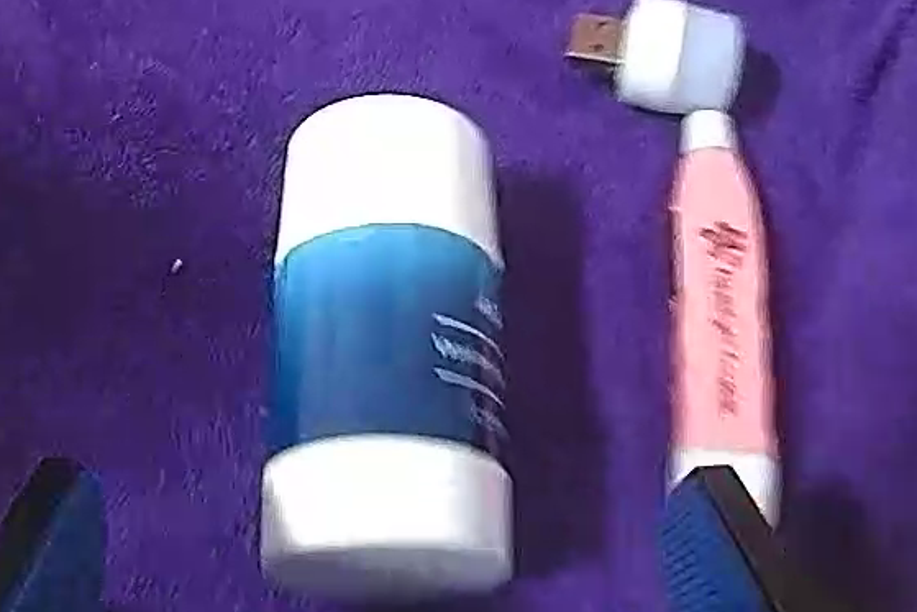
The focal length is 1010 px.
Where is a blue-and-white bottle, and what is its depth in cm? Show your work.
Location: (392, 369)
Edges: (273, 348), (501, 348)
Apparent size = 501 - 273 = 228 px
Actual size: about 3.4 cm
Distance from the camera = focal length * actual size / apparent size = 1010 * 3.4 / 228 = 15.1 cm
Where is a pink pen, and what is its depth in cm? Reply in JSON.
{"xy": [724, 320], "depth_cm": 16.7}
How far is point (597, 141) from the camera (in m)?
0.20
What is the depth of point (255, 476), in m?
0.16
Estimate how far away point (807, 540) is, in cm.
14.8
